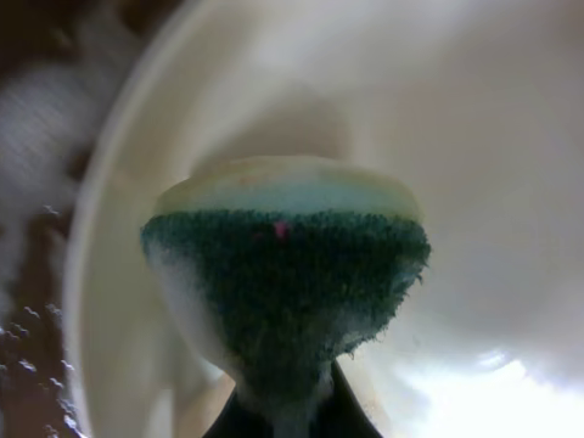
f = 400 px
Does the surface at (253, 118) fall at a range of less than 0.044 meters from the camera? No.
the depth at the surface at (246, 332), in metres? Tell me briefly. Roughly 0.072 meters from the viewpoint.
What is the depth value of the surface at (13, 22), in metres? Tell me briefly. Roughly 0.088 meters.
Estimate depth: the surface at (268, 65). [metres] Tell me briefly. Looks like 0.096 meters.
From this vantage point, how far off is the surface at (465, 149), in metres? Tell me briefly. 0.104 meters from the camera.
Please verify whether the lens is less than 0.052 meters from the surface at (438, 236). No.
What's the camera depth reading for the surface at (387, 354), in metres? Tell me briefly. Approximately 0.108 meters.
